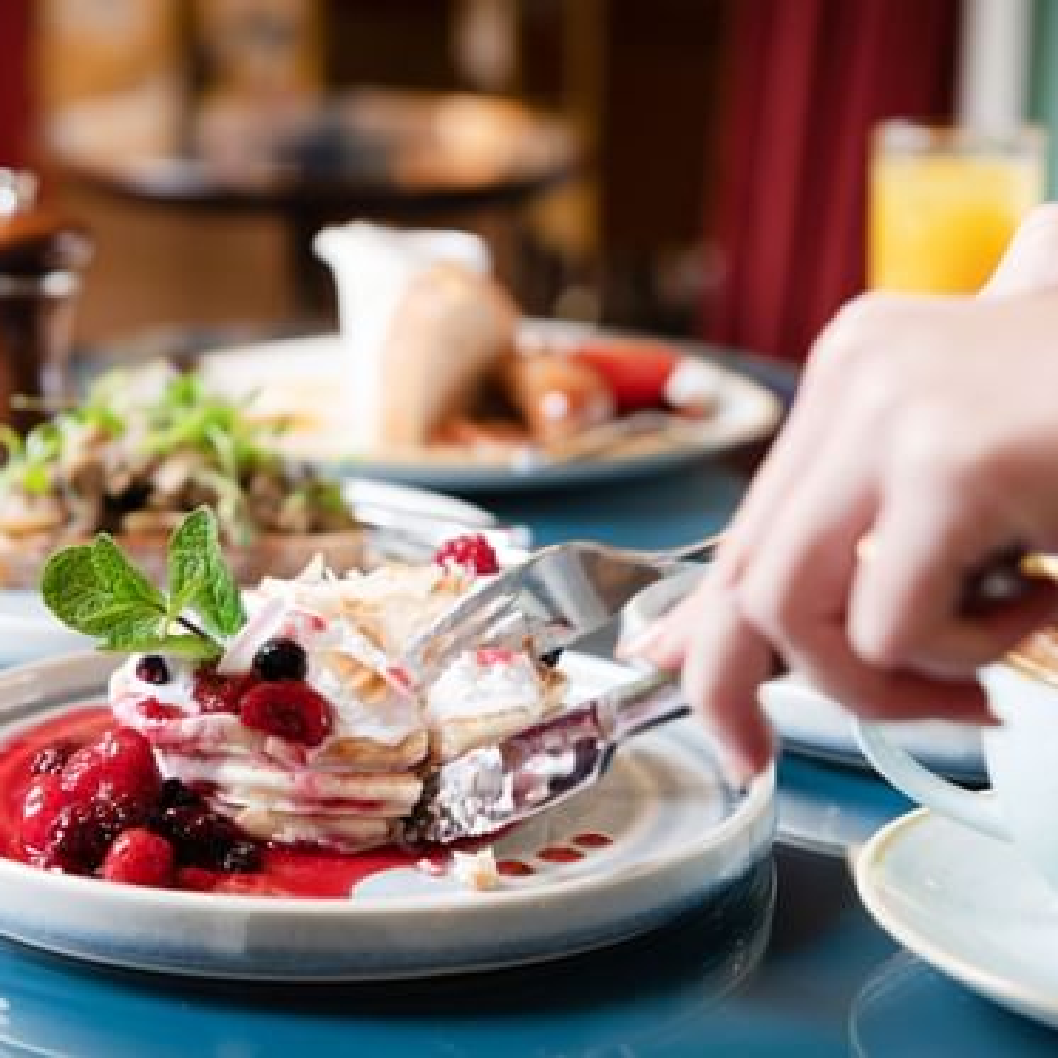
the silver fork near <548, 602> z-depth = 91.0 cm.
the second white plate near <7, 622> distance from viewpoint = 103.0 cm.
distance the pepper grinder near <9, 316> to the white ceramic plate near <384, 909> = 51.7 cm.
